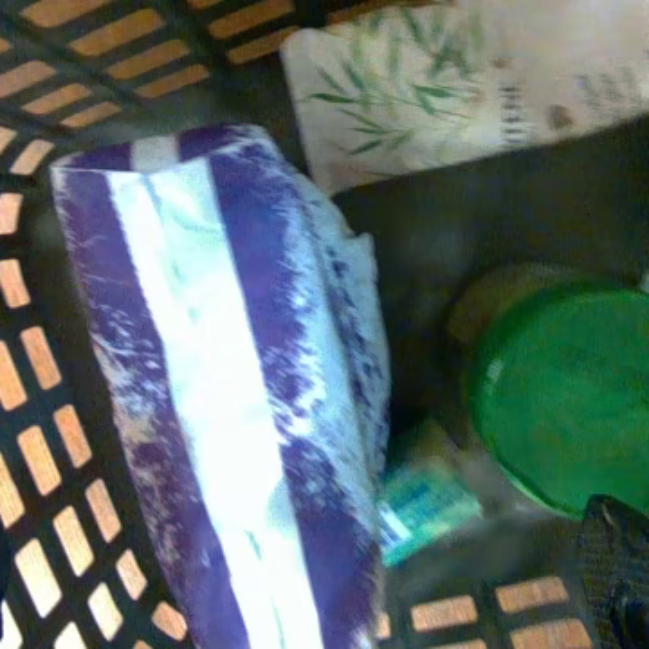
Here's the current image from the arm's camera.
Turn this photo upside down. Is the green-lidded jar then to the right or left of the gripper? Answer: left
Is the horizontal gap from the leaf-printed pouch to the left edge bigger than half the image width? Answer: yes
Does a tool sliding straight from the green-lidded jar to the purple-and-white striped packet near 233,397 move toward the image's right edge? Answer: no
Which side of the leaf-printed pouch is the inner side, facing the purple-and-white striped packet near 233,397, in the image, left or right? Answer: left
